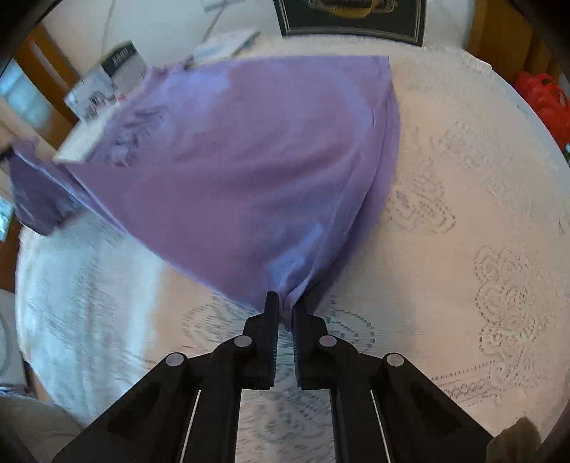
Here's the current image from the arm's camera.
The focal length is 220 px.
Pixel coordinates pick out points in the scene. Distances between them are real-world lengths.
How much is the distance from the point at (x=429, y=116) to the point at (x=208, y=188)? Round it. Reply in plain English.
The distance of the point at (x=429, y=116) from the point at (x=208, y=188) is about 24cm.
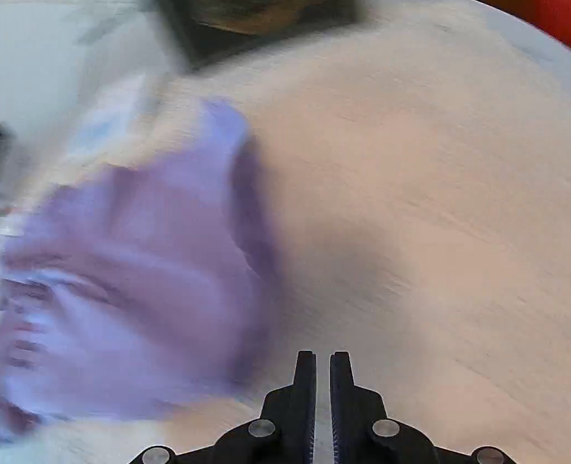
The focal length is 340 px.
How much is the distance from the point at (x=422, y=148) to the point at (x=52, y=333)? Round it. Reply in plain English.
The distance of the point at (x=422, y=148) from the point at (x=52, y=333) is about 41cm.
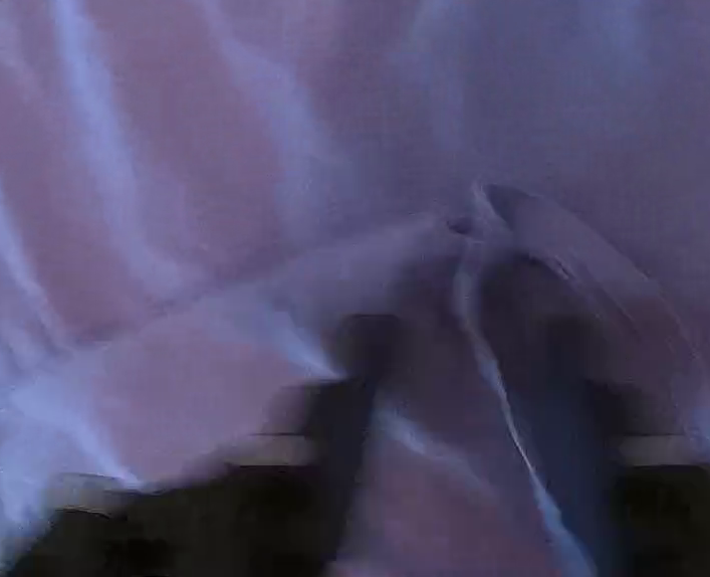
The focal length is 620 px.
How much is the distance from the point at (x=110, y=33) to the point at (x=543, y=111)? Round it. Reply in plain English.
The distance of the point at (x=110, y=33) from the point at (x=543, y=111) is about 15cm.
